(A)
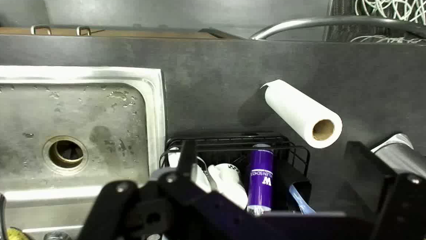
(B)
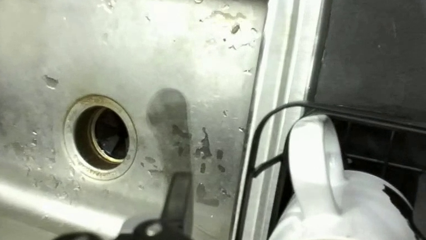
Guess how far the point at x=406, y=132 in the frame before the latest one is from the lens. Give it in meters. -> 0.707m.
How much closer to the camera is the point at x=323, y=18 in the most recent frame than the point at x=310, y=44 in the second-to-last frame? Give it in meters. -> 0.292m.
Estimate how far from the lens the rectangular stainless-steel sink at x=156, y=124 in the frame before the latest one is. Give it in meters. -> 0.599m.
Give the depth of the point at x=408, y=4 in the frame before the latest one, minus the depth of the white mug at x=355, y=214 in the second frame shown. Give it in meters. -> 1.104m.
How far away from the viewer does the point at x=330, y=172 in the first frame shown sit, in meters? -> 0.723m.
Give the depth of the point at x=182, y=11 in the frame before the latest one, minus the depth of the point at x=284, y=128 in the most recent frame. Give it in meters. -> 1.016m.
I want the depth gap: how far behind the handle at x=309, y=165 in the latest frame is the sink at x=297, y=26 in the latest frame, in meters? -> 0.123m.
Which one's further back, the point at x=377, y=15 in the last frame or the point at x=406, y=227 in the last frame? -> The point at x=377, y=15 in the last frame.
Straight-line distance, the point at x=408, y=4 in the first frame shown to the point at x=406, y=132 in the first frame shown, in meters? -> 0.931m.
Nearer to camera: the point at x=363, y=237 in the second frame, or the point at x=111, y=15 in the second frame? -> The point at x=363, y=237 in the second frame.
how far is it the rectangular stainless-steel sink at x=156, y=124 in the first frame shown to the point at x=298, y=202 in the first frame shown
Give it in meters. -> 0.344m.
